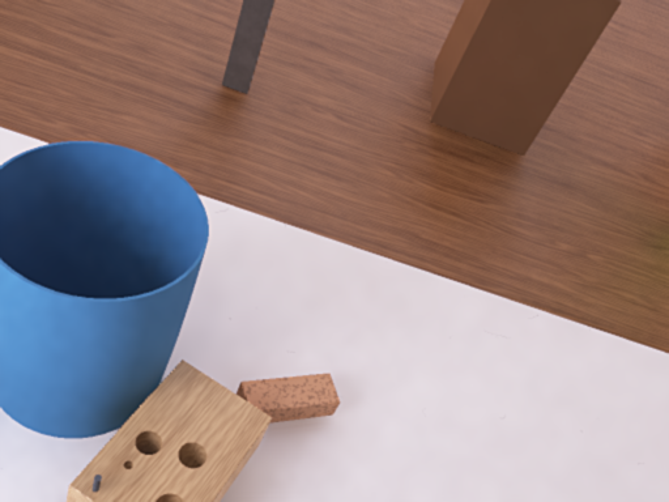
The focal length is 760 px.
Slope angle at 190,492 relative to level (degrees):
0 degrees
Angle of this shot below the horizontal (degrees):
43 degrees
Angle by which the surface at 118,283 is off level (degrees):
86 degrees
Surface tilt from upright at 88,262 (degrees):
3 degrees
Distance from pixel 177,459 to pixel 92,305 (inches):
5.2 in
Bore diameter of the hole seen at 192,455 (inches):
0.7 in
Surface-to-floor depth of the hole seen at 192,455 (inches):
0.8 in
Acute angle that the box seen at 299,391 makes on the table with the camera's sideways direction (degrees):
19 degrees
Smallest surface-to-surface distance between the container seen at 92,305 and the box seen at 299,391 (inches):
2.2 in
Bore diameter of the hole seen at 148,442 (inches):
0.7 in
